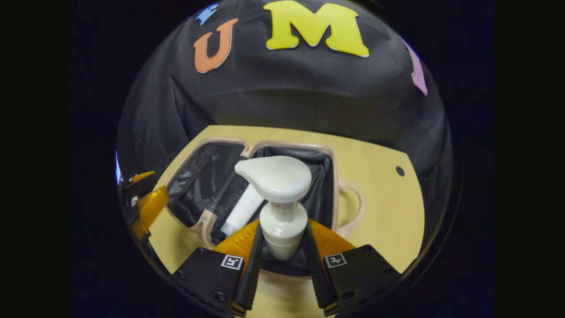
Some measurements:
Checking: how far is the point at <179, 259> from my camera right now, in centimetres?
It's about 22 centimetres away.

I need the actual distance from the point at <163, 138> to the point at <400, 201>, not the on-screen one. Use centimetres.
The distance is about 108 centimetres.

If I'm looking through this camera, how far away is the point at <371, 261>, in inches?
2 inches or so.

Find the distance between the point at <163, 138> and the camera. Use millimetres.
The camera is 594 millimetres from the point at <163, 138>.

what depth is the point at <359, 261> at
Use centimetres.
6 centimetres or so.

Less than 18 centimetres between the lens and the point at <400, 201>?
no

